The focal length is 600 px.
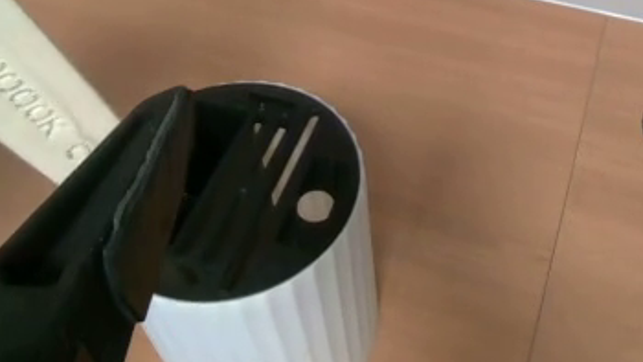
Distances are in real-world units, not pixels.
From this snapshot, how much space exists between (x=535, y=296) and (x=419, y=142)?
0.20m

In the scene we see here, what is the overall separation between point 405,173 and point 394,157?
0.03m

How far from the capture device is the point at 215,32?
0.76 metres

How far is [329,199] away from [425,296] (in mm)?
216

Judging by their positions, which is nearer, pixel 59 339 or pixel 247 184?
pixel 59 339

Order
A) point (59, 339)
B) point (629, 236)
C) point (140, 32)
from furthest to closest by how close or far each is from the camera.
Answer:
point (140, 32) > point (629, 236) > point (59, 339)

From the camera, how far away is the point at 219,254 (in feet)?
1.04

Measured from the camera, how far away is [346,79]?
68.2 centimetres

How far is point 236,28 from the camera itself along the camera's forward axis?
29.95 inches

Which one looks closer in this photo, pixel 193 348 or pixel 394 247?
pixel 193 348

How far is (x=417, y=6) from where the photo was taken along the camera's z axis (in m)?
0.72

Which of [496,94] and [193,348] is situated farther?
[496,94]

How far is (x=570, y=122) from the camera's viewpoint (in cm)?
59.8

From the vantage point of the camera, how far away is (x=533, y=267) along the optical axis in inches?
20.12

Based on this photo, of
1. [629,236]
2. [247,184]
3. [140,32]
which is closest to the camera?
[247,184]

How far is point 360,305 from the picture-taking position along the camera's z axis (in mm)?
403

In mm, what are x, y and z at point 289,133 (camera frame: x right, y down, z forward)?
(-18, -28, 349)

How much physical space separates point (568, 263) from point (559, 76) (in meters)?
0.22

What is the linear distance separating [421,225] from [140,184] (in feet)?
1.53

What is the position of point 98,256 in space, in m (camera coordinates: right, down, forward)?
(-0.032, 0.010, 0.090)

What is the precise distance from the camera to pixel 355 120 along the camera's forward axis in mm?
640

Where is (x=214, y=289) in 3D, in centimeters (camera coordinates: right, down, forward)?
(-5.2, 5.2, 30.5)

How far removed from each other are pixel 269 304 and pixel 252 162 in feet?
0.26
